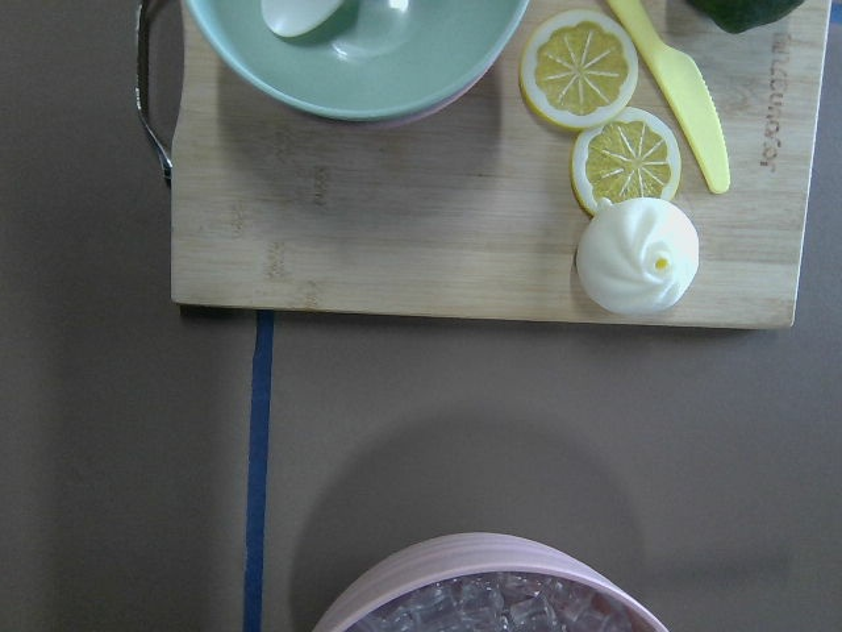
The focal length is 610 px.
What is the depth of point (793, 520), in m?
0.35
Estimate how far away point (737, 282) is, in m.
0.33
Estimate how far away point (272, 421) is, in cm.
32.3
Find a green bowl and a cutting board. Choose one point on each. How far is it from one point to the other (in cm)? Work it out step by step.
Green bowl: at (387, 59), depth ≈ 27.8 cm
Cutting board: at (445, 213), depth ≈ 31.0 cm
Difference in the image plane ≈ 7.1 cm
Depth difference = 31.0 − 27.8 = 3.2 cm
Straight-line distance = √(difference in the image plane² + depth difference²) = √(7.1² + 3.2²) = 7.8 cm
